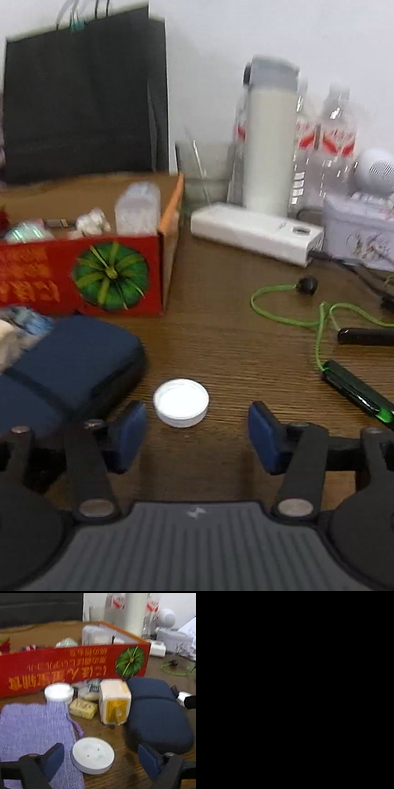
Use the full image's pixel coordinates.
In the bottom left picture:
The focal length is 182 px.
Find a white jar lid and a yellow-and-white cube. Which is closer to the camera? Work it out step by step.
White jar lid: at (58, 691), depth ≈ 24.5 cm
Yellow-and-white cube: at (115, 704), depth ≈ 20.5 cm
Depths: 20.5 < 24.5
Closer: yellow-and-white cube
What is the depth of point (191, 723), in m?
0.235
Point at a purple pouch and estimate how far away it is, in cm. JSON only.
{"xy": [30, 728], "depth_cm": 19.3}
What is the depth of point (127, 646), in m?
0.282
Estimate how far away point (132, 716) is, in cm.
20.0
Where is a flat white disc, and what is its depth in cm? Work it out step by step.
Position in the image: (93, 758)
Opposite edges: (71, 751), (113, 760)
Size in pixels = sqrt((113 - 71)^2 + (760 - 751)^2) = 43 px
Physical size ≈ 4.0 cm
Depth = focal length * physical size / size in pixels = 182 * 4.0 / 43 = 16.9 cm
